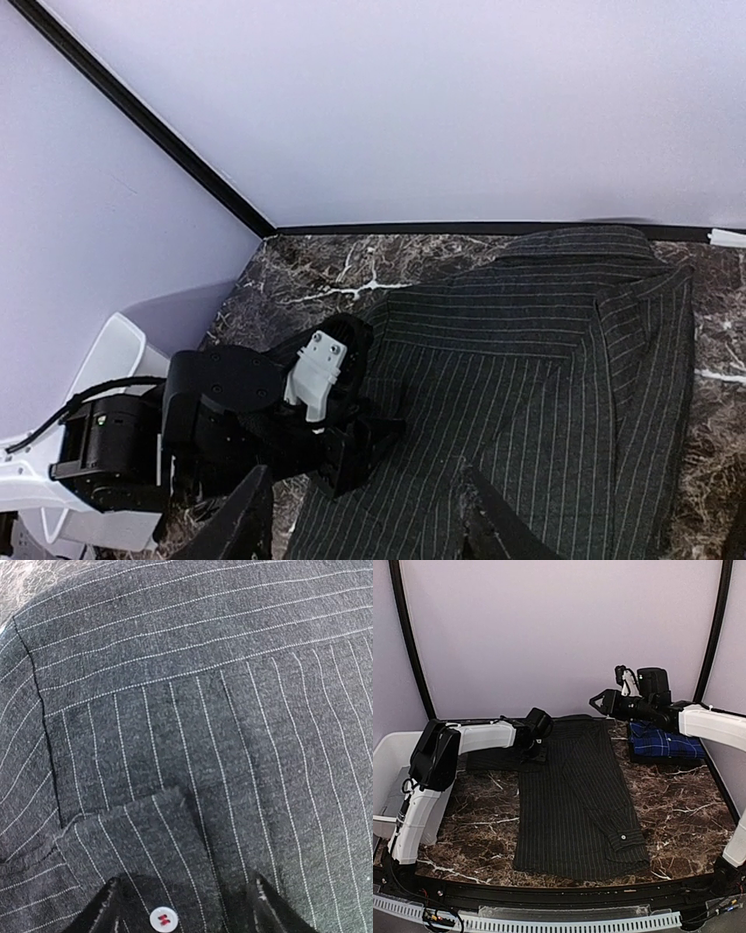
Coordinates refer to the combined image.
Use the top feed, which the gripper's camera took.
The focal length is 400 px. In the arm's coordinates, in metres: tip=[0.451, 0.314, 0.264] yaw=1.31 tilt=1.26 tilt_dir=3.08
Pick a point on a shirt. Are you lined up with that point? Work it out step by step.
Shirt: at (549, 386)
Where the gripper would land if lowered straight down: (535, 533)
Offset right in the picture ~ 0.036 m
Offset up in the picture ~ 0.118 m
Picture right, in the arm's axes = (cos(yaw), sin(yaw)) = (cos(1.31), sin(1.31)) = (0.258, 0.966)
Picture up, in the arm's axes = (-sin(yaw), cos(yaw)) = (-0.966, 0.258)
Move = offset right * picture right + offset up * picture up = 0.036 * (0.258, 0.966) + 0.118 * (-0.966, 0.258) = (-0.105, 0.065) m
New position = tip + move = (0.451, 0.314) + (-0.105, 0.065) = (0.346, 0.379) m
Length of the move = sqrt((-0.105)**2 + 0.065**2) = 0.123 m
Lined up (within 0.02 m)? 0.123 >= 0.02, so no
